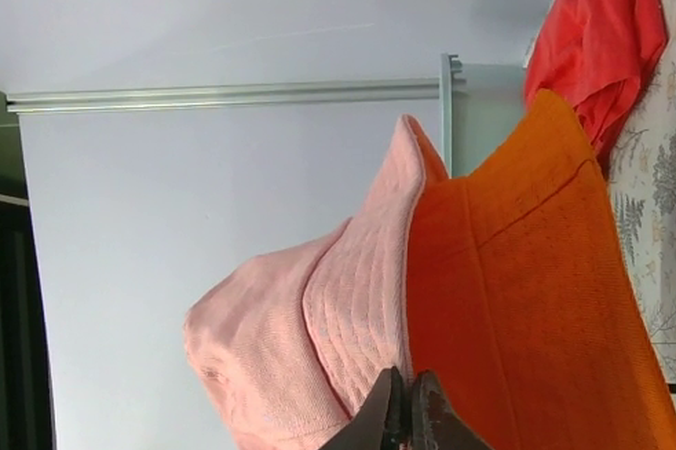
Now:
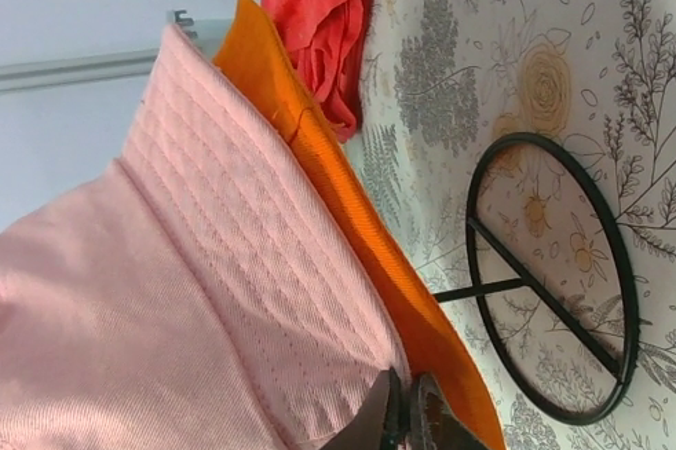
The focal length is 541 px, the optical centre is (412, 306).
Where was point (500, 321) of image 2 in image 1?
out of view
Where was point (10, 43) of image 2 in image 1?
[308, 66]
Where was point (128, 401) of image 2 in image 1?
hidden
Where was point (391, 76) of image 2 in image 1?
[654, 155]
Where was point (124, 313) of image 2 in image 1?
hidden
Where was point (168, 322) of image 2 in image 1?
hidden
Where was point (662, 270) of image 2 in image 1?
out of view
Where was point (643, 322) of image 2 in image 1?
out of view
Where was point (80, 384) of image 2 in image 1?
hidden
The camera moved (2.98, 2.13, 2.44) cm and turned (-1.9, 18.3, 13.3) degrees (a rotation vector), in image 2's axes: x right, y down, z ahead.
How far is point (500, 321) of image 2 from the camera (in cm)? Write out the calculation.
Match in image 1: out of view, so can't triangulate
Estimated depth ≈ 32.2 cm
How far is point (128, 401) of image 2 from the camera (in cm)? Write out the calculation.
Match in image 1: hidden, so can't triangulate
Estimated depth ≈ 16.3 cm
